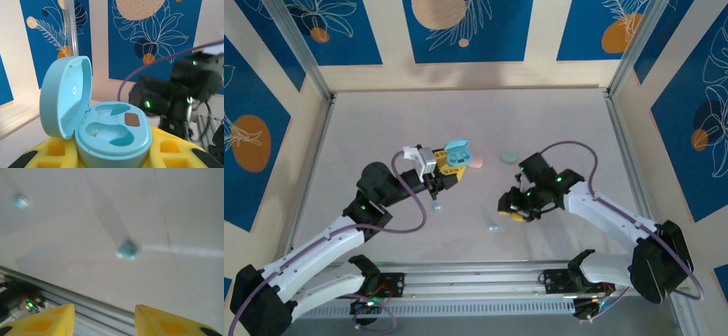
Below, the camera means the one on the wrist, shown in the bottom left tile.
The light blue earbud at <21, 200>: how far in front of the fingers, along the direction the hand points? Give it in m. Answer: 0.181 m.
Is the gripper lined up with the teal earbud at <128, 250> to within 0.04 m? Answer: Yes.
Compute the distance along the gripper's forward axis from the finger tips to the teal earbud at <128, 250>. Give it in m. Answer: 0.085 m.
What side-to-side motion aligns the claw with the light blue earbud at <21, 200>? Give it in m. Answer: Left 0.134 m.
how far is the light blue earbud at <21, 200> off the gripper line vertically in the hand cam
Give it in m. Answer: Up 0.050 m.
